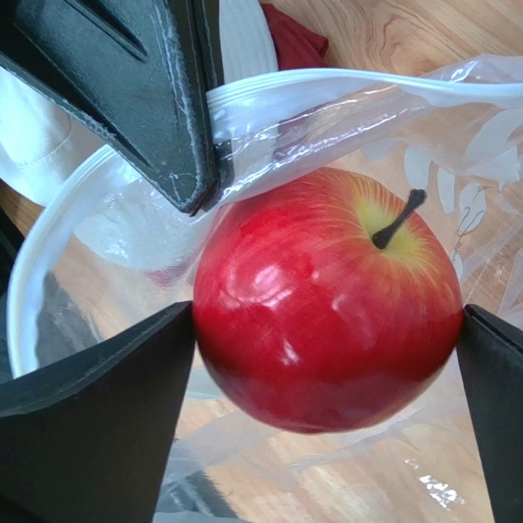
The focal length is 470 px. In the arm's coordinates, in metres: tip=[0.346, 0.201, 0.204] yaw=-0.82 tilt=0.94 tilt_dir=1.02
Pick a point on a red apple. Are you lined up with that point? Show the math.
Red apple: at (323, 299)
Spot straight below the gripper: (321, 313)
Offset right in the picture ≈ 0.014 m
Offset up in the picture ≈ 0.008 m
Picture right, in the arm's axes = (cos(yaw), sin(yaw)) = (cos(-0.82), sin(-0.82)) = (0.682, -0.731)
Picture up, in the arm's axes = (-sin(yaw), cos(yaw)) = (0.731, 0.682)
Move = offset right × picture right + offset up × picture up = 0.014 × (0.682, -0.731) + 0.008 × (0.731, 0.682) = (0.015, -0.005) m
New position = tip + move = (0.346, 0.201) + (0.015, -0.005) = (0.361, 0.196) m
Distance to move = √(0.015² + (-0.005)²) = 0.016 m
Lined up (within 0.02 m)? 0.016 < 0.02, so yes
